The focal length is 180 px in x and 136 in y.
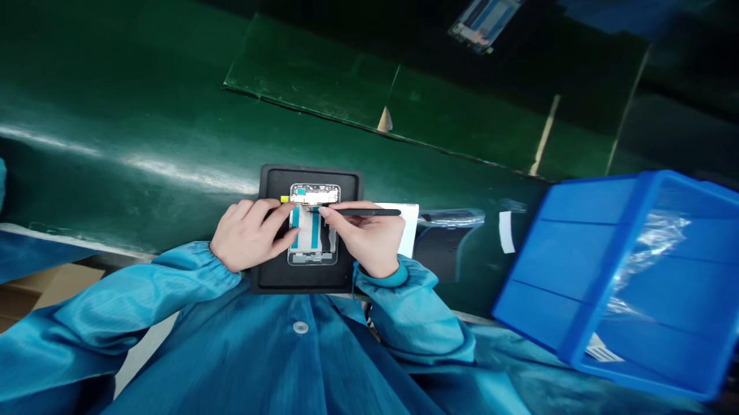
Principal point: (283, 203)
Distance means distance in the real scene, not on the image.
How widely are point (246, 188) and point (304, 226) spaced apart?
0.116 m

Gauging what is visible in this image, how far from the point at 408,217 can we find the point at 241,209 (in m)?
0.262

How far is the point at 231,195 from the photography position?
0.279 metres

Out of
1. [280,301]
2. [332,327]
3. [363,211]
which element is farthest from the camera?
[280,301]

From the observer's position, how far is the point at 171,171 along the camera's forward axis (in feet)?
0.877

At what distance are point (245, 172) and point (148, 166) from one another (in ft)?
0.455

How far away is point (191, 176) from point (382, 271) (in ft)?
0.994

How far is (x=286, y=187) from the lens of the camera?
0.274 m

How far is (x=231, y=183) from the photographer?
10.88 inches

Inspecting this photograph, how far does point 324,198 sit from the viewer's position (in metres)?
0.273

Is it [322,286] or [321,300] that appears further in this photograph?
[321,300]

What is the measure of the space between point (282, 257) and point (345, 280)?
0.111 metres

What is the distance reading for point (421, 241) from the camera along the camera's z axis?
0.307 meters

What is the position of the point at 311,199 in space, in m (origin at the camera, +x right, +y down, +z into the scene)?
(0.042, -0.008, 0.271)

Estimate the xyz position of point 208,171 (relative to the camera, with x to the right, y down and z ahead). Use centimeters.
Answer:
(-11.2, -6.2, 27.3)

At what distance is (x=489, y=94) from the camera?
1.017 ft

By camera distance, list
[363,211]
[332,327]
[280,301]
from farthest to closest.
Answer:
[280,301] → [332,327] → [363,211]

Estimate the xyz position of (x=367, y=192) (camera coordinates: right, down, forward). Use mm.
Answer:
(140, -24, 304)

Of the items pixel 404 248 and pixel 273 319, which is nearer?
pixel 273 319

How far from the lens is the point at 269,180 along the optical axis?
26.9 centimetres

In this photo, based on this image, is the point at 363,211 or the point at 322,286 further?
the point at 322,286

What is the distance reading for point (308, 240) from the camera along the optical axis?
27.6 centimetres

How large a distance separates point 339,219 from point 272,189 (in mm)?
110
